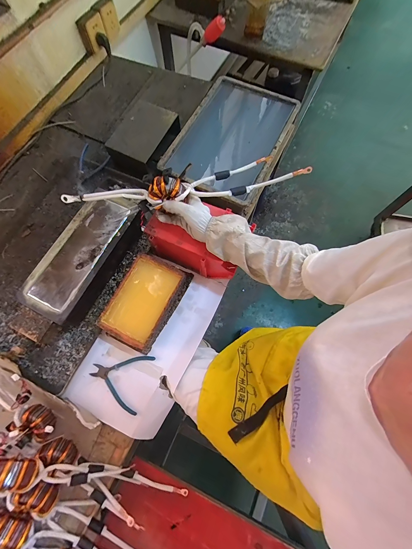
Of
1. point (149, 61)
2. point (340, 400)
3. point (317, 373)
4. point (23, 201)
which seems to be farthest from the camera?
point (149, 61)

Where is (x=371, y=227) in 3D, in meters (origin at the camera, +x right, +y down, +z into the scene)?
(1.087, -0.308, 1.522)

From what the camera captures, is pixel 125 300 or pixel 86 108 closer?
pixel 125 300

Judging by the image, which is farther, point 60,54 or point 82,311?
point 60,54

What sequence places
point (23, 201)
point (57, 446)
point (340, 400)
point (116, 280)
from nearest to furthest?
1. point (340, 400)
2. point (57, 446)
3. point (116, 280)
4. point (23, 201)

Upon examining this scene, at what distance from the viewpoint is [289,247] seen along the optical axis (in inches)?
18.39

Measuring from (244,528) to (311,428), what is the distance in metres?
0.467

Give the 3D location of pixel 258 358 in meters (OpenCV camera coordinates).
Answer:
(0.125, 0.199, 0.549)

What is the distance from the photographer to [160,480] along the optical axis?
52.5 cm

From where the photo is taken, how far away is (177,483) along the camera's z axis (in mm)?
530

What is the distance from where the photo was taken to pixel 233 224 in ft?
1.533

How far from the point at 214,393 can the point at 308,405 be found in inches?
10.00

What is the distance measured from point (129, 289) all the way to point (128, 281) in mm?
19

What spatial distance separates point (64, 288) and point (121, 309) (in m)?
0.139

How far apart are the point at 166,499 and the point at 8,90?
1.225 meters

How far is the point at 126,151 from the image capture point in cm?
68.8

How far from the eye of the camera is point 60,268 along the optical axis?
54.8 centimetres

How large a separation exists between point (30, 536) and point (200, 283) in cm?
61.5

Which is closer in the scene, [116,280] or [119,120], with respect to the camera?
[116,280]

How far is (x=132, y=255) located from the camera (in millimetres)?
641

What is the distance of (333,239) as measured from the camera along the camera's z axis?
1.584m

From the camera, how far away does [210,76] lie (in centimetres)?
113.1

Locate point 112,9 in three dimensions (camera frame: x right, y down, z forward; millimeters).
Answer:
(-343, -971, 849)
